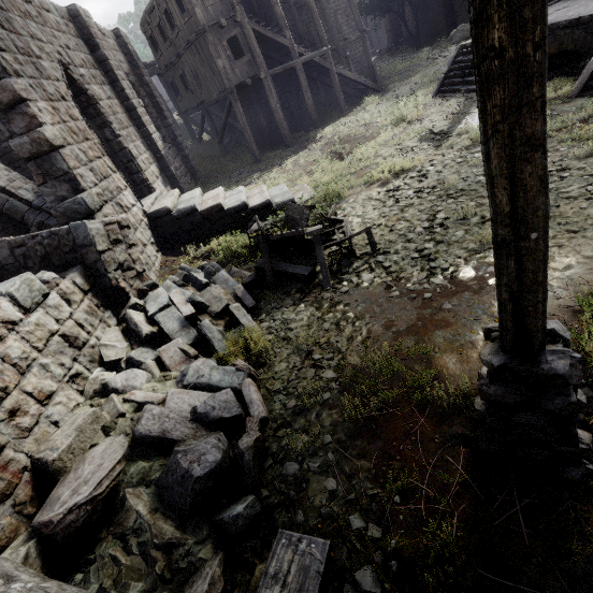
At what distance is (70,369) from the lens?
5.34m

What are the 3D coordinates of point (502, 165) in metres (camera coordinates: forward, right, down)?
(1.78, 1.09, -0.69)

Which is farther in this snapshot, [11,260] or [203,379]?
[11,260]

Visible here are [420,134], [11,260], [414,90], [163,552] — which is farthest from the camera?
[414,90]

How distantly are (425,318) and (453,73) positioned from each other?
15.8m

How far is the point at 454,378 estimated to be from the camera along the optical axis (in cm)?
399

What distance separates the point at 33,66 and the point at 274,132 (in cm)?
1626

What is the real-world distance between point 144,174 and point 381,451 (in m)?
12.0

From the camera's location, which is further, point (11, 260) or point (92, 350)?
point (11, 260)

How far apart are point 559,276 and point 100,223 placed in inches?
306

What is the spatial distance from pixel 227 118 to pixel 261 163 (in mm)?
3900

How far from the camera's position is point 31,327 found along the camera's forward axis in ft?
16.4

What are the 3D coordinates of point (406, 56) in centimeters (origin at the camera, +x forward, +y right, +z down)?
(3212, 1046, -2273)

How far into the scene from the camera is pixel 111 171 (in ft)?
31.5

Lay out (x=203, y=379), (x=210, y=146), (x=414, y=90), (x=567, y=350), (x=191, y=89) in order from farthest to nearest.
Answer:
(x=210, y=146) → (x=191, y=89) → (x=414, y=90) → (x=203, y=379) → (x=567, y=350)

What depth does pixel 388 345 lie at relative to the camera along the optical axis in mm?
4812

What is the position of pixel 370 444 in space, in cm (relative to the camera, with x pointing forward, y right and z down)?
(377, 81, 162)

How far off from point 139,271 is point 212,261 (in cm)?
210

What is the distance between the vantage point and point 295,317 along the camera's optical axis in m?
6.22

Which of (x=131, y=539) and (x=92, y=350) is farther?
(x=92, y=350)

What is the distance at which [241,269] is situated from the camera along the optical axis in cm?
886

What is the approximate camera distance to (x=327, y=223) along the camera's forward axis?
8.87 meters

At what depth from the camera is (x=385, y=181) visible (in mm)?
9960
